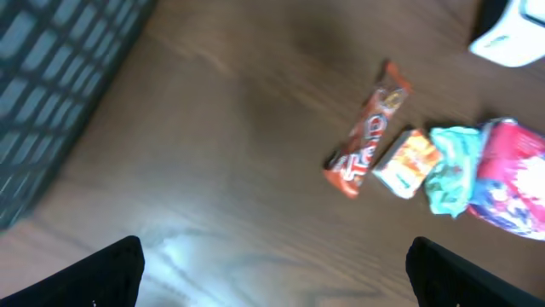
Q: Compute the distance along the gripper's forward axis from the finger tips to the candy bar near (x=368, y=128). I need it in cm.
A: 25.1 centimeters from the fingertips.
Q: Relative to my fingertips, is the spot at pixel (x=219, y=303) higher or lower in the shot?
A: The spot at pixel (x=219, y=303) is lower in the shot.
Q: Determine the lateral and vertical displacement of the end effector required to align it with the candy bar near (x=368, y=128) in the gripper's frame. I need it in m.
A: To line the gripper up with the candy bar near (x=368, y=128) in its own frame, it should move 0.115 meters to the right and 0.050 meters down.
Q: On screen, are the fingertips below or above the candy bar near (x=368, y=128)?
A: In the shot, the fingertips are below the candy bar near (x=368, y=128).
